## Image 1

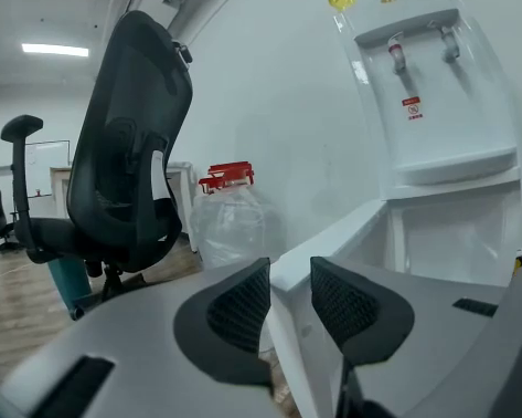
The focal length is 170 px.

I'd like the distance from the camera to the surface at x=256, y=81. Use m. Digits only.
0.747
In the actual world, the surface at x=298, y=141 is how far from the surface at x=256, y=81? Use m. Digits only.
0.452
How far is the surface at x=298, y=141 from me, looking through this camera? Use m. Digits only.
0.668
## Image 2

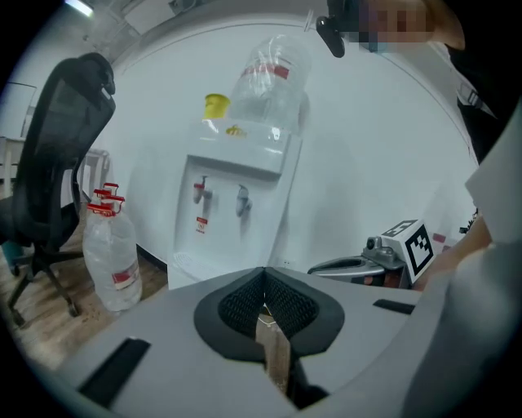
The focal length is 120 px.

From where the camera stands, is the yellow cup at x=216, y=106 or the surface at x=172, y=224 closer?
yellow cup at x=216, y=106
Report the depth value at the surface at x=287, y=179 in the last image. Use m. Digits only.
0.262
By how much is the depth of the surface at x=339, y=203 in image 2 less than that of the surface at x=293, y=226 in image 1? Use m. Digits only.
0.278
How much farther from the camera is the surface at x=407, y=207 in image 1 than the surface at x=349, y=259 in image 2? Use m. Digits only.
0.078
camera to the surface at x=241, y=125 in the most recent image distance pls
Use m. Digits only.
0.251
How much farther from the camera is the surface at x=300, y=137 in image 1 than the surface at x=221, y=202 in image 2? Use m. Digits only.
0.343
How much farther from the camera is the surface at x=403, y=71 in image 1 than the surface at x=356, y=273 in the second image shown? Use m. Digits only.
0.055
